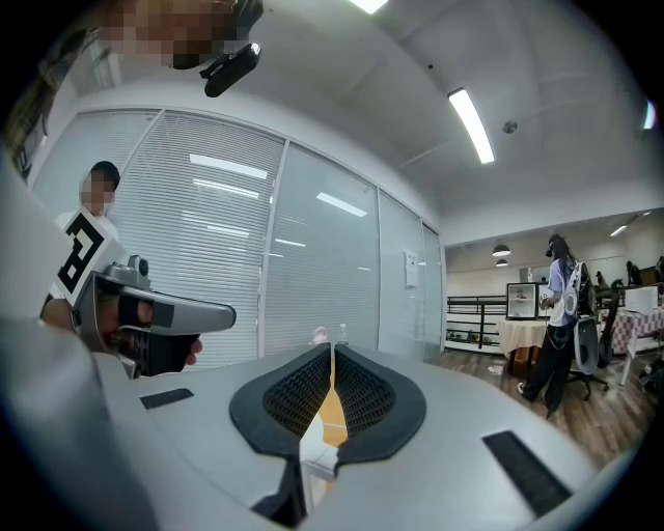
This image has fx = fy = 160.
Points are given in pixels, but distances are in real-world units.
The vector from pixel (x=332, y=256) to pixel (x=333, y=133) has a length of 1.4 m.
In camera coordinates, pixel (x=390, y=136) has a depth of 2.0 m.
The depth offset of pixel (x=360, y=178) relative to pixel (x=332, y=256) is 0.3 m.
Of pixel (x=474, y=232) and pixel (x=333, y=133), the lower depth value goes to pixel (x=333, y=133).
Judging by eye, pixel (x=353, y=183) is 1.5 m from the camera.
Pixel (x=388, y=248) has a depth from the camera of 1.7 m.
